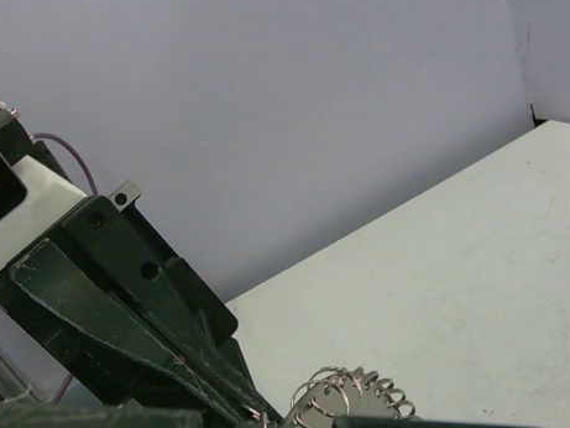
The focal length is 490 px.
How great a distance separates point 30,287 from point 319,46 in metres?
0.655

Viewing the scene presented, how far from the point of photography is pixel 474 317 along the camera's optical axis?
0.578 m

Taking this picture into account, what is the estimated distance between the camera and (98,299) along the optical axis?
0.186 m

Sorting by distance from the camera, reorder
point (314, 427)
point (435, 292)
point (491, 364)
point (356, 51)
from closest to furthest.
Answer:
point (314, 427) → point (491, 364) → point (435, 292) → point (356, 51)

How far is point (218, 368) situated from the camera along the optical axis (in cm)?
17.3

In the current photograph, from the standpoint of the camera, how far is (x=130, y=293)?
18.9cm

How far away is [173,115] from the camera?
71.1 centimetres

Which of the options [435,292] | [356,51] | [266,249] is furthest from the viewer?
[266,249]

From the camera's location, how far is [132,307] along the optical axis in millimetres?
189

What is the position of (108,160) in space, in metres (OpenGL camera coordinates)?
(-0.260, 0.079, -0.701)

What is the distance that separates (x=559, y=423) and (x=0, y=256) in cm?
46.4

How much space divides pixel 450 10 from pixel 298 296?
0.534 metres

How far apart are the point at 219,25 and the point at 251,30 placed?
49 mm

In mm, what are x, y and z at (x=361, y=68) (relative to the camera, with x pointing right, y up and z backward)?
(124, 237, -786)

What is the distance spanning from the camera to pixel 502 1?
831mm

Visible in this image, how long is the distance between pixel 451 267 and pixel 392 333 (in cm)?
13.0

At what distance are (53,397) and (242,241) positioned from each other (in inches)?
15.08

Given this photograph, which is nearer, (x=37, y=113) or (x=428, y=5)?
(x=37, y=113)

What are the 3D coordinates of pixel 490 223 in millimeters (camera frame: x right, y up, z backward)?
(294, -13, -709)

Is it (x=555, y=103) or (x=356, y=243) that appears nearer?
(x=356, y=243)

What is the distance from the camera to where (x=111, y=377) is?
215 millimetres

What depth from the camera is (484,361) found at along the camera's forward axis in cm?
52.3

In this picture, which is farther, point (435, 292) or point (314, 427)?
point (435, 292)
